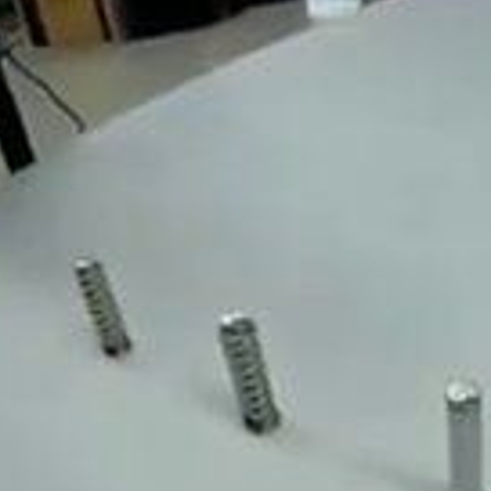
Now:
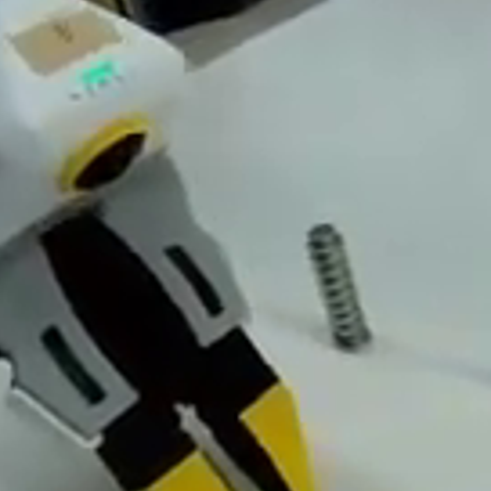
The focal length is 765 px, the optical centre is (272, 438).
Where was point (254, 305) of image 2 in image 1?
[166, 372]
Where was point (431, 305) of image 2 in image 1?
[345, 389]
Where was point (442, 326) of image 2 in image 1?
[352, 415]
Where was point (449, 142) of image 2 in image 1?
[389, 208]
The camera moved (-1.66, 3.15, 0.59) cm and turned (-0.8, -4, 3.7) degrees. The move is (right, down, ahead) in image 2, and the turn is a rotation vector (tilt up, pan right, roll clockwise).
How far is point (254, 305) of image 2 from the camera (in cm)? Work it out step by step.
Match in image 1: (166, 372)
Lens distortion: small
Corrected for the turn = (166, 372) rotated by (0.8, 4, -3.7) degrees = (216, 367)
Parallax in y = 367 − 305 = 62 px
Pixels from centre = 367 − 438 = -71 px
Depth = (focal length × move down − pixels from centre × move ahead) / parallax = (765 × 3.15 − (-71) × 0.59) / 62 = (2409.75 − (-41.89)) / 62 = 2451.64 / 62 = 39.5 cm
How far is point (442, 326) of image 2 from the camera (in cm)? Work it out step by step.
Match in image 1: (352, 415)
Lens distortion: small
Corrected for the turn = (352, 415) rotated by (0.8, 4, -3.7) degrees = (404, 397)
Parallax in y = 397 − 326 = 71 px
Pixels from centre = 397 − 438 = -41 px
Depth = (focal length × move down − pixels from centre × move ahead) / parallax = (765 × 3.15 − (-41) × 0.59) / 71 = (2409.75 − (-24.19)) / 71 = 2433.94 / 71 = 34.3 cm
